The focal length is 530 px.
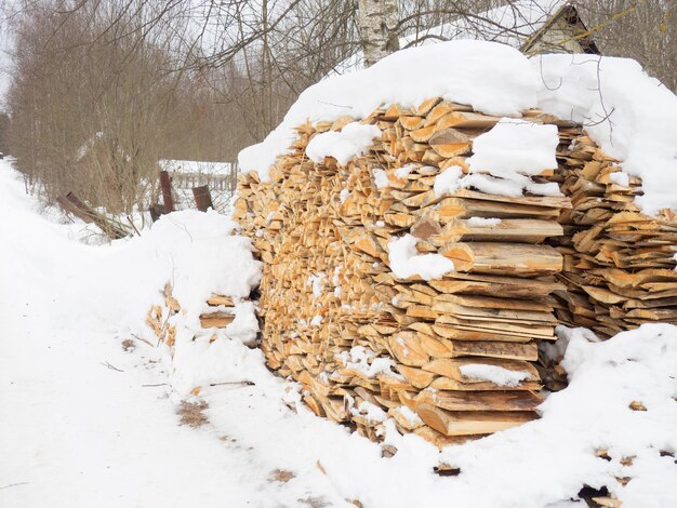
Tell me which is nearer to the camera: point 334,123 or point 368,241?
point 368,241

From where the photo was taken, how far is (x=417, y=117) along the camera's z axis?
2912 mm

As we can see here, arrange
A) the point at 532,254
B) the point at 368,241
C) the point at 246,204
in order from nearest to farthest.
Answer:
the point at 532,254
the point at 368,241
the point at 246,204

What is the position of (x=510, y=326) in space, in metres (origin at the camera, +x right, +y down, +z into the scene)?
(0.83, 0.35, 2.56)

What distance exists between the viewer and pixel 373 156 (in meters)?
3.41

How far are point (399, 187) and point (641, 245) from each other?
4.16 feet

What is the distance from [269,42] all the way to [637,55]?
534 cm

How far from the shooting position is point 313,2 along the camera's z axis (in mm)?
12234

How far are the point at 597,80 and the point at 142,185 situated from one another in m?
12.3

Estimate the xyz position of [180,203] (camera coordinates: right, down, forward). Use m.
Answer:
(-4.05, -1.29, 13.65)

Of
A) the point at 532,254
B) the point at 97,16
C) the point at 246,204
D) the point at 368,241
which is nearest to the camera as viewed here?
the point at 532,254

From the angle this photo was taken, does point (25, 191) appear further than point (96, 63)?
Yes

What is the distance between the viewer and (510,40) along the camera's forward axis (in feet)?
31.9

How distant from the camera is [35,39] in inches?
362

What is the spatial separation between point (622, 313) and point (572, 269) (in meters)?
0.37

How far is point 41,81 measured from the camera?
17.6 meters

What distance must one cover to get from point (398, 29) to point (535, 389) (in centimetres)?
442

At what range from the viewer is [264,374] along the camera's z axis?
4.80 m

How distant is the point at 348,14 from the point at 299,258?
4084 millimetres

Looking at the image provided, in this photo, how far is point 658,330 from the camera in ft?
8.02

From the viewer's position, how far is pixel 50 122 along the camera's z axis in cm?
1864

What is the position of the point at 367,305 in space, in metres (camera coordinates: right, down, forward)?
(0.18, 0.32, 3.32)

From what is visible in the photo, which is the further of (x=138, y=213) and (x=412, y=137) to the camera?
(x=138, y=213)
